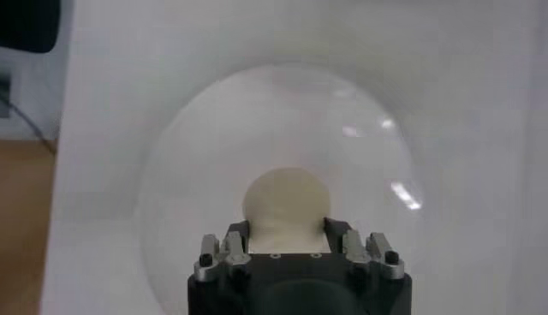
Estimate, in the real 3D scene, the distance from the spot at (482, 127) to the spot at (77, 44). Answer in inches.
19.6 inches
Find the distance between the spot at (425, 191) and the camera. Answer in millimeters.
366 millimeters
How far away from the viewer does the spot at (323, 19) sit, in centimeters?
33.1 centimeters
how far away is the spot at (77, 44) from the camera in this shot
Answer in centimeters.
27.2 centimeters
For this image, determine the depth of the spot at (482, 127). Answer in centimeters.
38.7 centimeters
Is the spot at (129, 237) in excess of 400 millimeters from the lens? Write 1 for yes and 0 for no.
0
